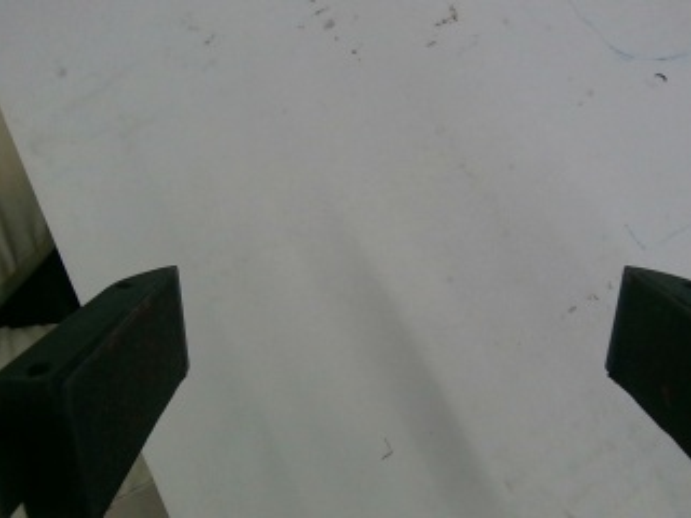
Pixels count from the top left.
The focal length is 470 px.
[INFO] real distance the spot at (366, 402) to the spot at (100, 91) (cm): 22.4
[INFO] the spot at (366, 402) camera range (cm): 21.2
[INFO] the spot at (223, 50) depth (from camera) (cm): 26.3
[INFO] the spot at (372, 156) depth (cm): 24.0
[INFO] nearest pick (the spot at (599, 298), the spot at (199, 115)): spot at (599, 298)
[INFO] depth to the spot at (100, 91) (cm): 26.5
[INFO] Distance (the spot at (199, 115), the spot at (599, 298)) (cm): 22.2
